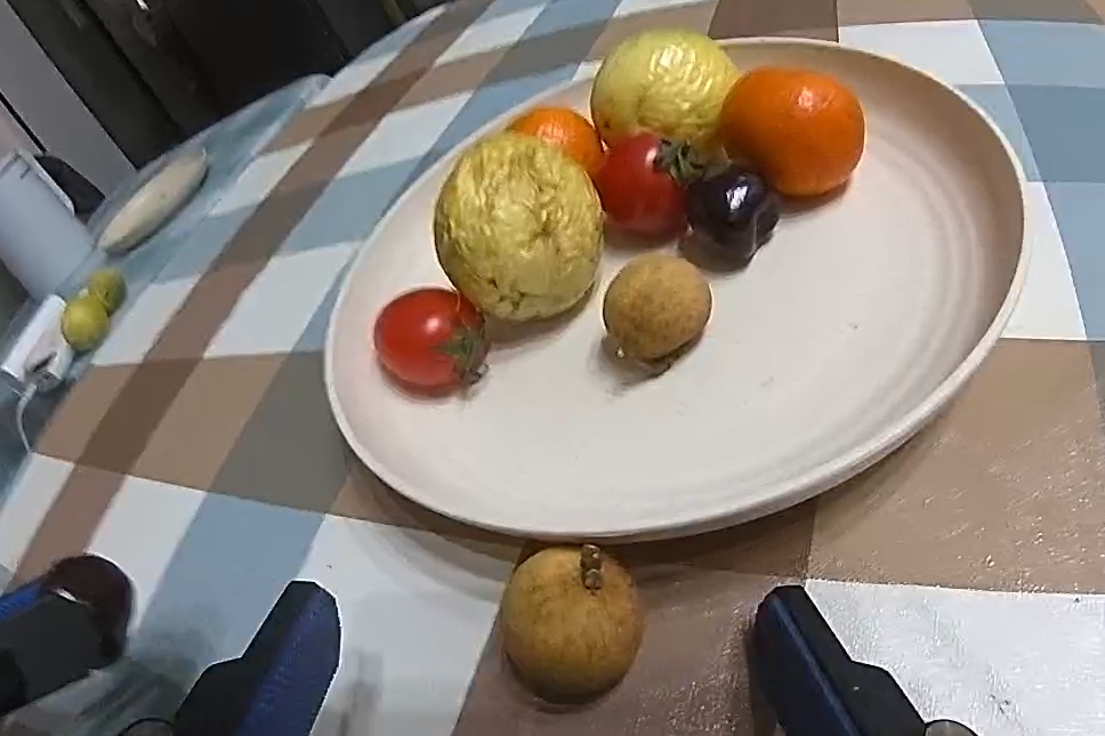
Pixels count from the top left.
Relative to the small brown fruit at pixel (x=571, y=623), does the green fruit at pixel (x=83, y=320) belong to the background or the foreground of the shot?
A: the background
B: the foreground
A

If you rotated the image a full 360 degrees, which side of the green fruit at pixel (x=83, y=320) would the wrinkled yellow fruit at pixel (x=514, y=211) be on, left or right?
A: right
B: left
A

If a slot were cut just big enough for the small brown fruit at pixel (x=571, y=623) to pass through lying flat, could the wrinkled yellow fruit at pixel (x=514, y=211) also pass through it?
A: yes
B: no
B

After rotating the picture half a turn, is the small brown fruit at pixel (x=571, y=623) on the left or right of the green fruit at pixel (x=83, y=320)?
A: right
B: left
B

